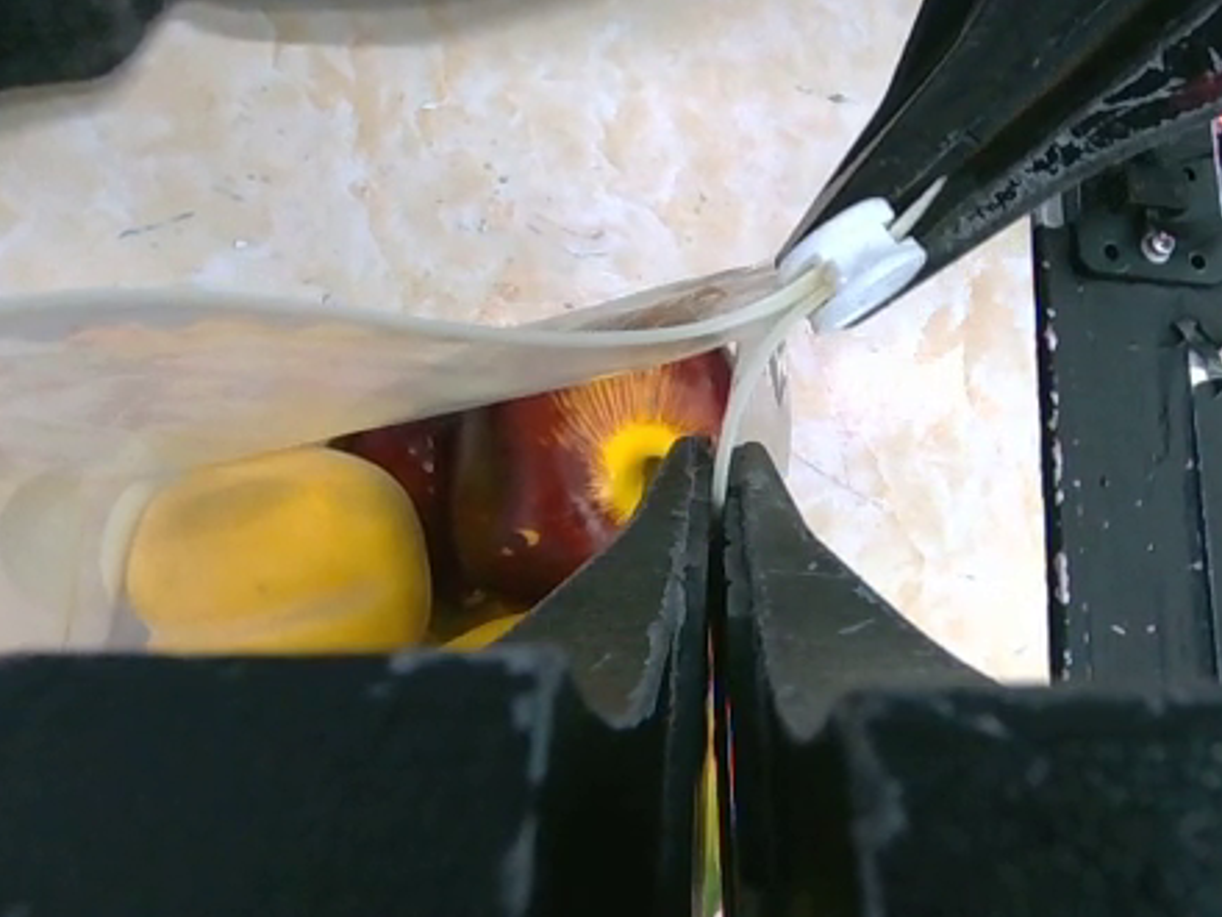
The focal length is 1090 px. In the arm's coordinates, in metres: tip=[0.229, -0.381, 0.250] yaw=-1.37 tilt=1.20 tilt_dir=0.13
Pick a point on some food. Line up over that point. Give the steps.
Food: at (293, 551)
Where the gripper would land: (617, 607)
Offset right in the picture ≈ -0.076 m
Offset up in the picture ≈ -0.001 m
Picture right, in the arm's axes = (cos(yaw), sin(yaw)) = (cos(-1.37), sin(-1.37)) = (0.199, -0.980)
Picture up, in the arm's axes = (-sin(yaw), cos(yaw)) = (0.980, 0.199)
Move = offset right × picture right + offset up × picture up = -0.076 × (0.199, -0.980) + (-0.001) × (0.980, 0.199) = (-0.016, 0.074) m
New position = tip + move = (0.229, -0.381) + (-0.016, 0.074) = (0.213, -0.307) m
Distance to move = √((-0.016)² + 0.074²) = 0.076 m
Already lined up (within 0.02 m)? 0.076 ≥ 0.02, so no
